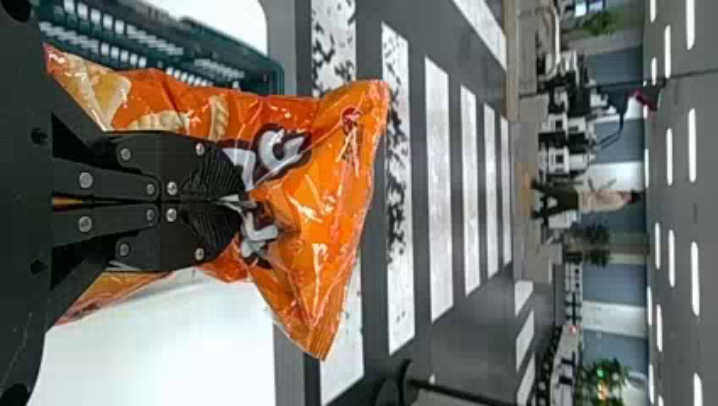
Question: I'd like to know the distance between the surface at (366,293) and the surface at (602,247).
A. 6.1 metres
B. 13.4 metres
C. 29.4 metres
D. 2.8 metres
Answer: B

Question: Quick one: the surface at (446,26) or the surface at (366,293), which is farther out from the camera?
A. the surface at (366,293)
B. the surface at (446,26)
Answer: B

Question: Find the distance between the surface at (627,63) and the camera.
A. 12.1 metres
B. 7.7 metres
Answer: A

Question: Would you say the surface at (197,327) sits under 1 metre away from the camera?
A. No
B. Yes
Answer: B

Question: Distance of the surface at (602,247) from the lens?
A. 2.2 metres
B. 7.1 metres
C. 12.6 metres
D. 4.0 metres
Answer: C

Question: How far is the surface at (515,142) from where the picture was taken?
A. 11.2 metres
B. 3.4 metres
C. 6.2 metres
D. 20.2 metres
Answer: C

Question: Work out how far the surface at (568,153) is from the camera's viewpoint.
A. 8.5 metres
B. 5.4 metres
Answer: A

